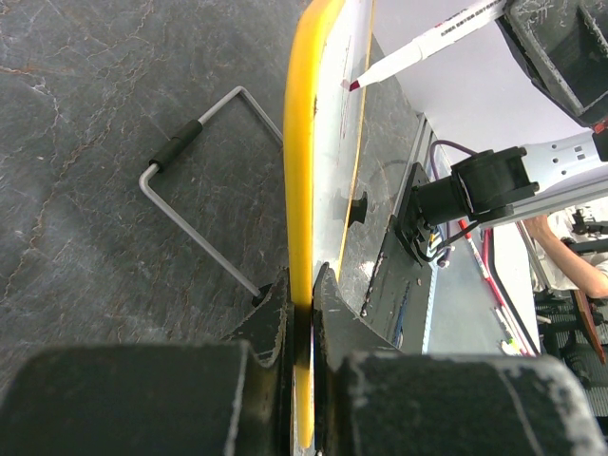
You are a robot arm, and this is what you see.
Query: Guess how far the spot at (x=165, y=212) is from the lens. In mm, please.
Result: 226mm
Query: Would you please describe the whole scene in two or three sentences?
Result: A dark gripper holds a yellow-edged panel with a pale face upright above a dark, marbled surface. On the right, another robot arm holds a white marker with a red tip close to the panel's face. A bent metal bar with a black sleeve lies to the left, and cables, equipment and part of a person's arm can be seen at the far right.
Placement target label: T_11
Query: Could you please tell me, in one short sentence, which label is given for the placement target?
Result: The placement target label is T_11.
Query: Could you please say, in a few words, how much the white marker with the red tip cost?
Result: The photo can't show its price.
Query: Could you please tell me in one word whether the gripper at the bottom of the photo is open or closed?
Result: Closed
Query: Which object lies further away from the lens, the spot @ (x=302, y=143) or the spot at (x=516, y=348)?
Result: the spot at (x=516, y=348)
